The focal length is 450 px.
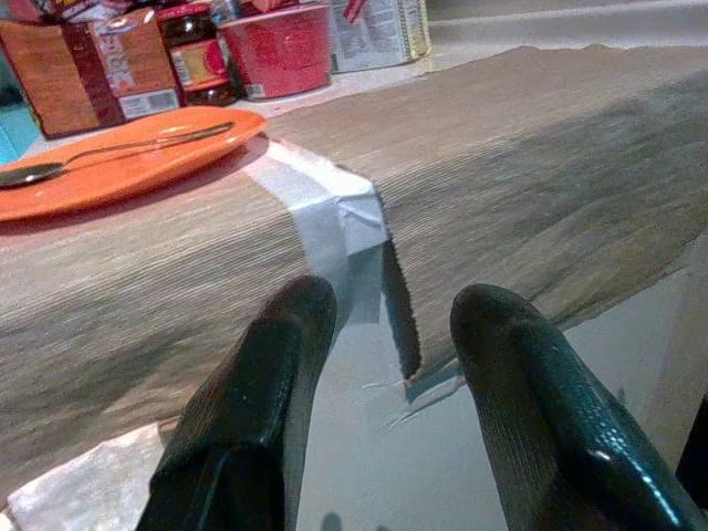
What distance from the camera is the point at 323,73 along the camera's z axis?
0.503 meters

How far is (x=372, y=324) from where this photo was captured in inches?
10.81

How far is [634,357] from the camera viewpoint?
17.92 inches

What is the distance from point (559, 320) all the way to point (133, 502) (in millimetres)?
307

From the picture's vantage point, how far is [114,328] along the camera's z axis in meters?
0.181

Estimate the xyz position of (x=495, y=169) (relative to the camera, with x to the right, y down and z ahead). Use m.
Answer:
(0.075, -0.051, 0.244)

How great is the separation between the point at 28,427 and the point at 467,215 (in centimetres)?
22.8

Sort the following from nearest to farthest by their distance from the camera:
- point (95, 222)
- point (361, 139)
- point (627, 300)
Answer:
1. point (95, 222)
2. point (361, 139)
3. point (627, 300)

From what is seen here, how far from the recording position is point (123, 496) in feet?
0.703

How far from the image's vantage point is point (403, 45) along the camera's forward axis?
0.548 meters

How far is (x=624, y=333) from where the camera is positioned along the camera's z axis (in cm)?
42.1

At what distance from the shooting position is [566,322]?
14.10 inches

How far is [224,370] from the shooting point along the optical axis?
0.068 meters

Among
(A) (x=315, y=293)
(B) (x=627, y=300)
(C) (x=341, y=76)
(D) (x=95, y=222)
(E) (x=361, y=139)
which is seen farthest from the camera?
(C) (x=341, y=76)

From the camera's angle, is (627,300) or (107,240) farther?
(627,300)

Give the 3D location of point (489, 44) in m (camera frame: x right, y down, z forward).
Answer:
(0.164, -0.274, 0.556)

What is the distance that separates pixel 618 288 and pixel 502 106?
19.1 centimetres

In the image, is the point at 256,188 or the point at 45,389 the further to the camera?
the point at 256,188

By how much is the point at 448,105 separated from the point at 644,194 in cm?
15.6

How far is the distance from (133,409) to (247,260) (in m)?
0.087

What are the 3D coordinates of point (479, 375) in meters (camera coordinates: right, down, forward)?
(0.024, 0.023, 0.089)

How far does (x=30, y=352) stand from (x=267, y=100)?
398 millimetres
